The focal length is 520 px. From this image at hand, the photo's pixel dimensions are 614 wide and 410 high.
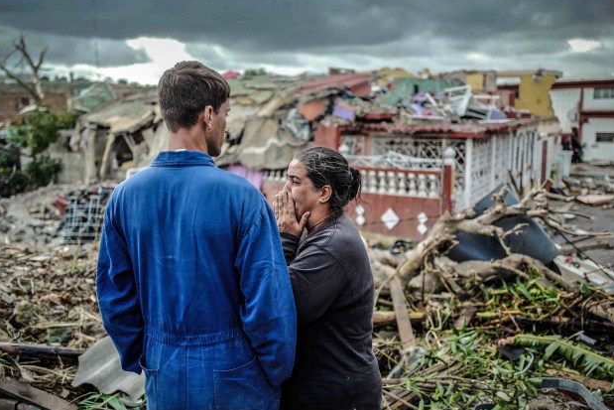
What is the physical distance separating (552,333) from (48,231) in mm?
10947

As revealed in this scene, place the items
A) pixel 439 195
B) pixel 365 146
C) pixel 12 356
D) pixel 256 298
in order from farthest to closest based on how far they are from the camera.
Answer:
pixel 365 146, pixel 439 195, pixel 12 356, pixel 256 298

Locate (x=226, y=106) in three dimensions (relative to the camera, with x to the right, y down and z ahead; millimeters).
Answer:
(-272, -332, 1749)

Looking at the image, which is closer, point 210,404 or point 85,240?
point 210,404

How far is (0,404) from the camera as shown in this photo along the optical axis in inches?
117

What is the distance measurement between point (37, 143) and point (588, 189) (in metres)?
18.5

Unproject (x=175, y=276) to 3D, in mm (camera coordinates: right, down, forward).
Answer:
(-425, 230, 1658)

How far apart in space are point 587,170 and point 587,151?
76 centimetres

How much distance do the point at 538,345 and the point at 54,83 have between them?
119ft

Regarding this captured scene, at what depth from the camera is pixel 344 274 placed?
1.85 metres

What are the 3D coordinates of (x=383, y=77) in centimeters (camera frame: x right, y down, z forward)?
(287, -479, 1972)

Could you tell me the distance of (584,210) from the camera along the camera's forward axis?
1417 cm

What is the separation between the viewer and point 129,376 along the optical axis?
10.7ft

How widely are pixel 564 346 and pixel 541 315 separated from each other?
0.47 meters

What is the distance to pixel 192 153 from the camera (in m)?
1.67

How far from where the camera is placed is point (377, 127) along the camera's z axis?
10.6m

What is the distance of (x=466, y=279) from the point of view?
16.8ft

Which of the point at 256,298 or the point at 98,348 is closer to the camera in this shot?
the point at 256,298

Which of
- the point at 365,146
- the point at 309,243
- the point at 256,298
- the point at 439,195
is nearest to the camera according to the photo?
the point at 256,298

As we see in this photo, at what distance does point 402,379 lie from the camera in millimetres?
3520

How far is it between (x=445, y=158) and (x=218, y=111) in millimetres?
8065

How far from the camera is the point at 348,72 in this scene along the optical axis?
19.9m
